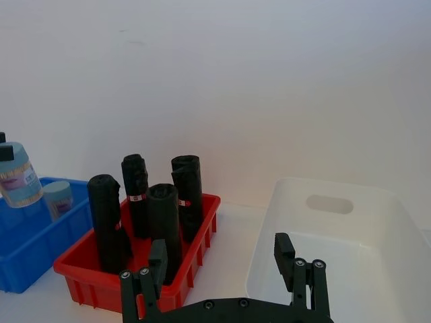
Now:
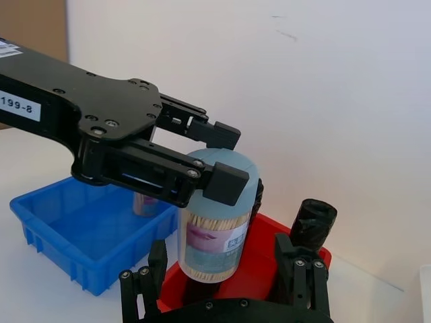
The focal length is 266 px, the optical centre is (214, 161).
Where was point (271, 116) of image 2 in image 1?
[150, 110]
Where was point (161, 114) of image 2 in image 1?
moved
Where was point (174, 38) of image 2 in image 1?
[53, 69]
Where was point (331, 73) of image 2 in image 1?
[178, 61]
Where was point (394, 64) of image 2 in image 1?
[214, 43]
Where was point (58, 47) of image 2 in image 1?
out of view
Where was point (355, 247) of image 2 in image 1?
[250, 192]
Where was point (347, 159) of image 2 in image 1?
[214, 123]
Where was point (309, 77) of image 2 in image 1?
[164, 69]
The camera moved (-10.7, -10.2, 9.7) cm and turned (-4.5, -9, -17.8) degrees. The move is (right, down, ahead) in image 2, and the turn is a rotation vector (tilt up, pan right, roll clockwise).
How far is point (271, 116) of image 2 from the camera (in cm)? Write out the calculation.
Same point in image 1: (150, 110)
Lens distortion: small
Corrected for the turn = (150, 110) rotated by (4.5, 9, 17.8) degrees = (213, 79)
Disparity in x = 213 - 271 = -58 px
Pixels from centre = 213 - 214 = -1 px
Depth = (focal length · move right - pixels from centre · move ahead) / disparity = (266 · (-10.7) - (-1) · 9.7) / (-58) = (-2846.2 - (-9.7)) / (-58) = -2836.5 / (-58) = 48.9 cm
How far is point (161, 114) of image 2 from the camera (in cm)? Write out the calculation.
Same point in image 1: it moved, so can't triangulate
Estimated depth ≈ 18.1 cm
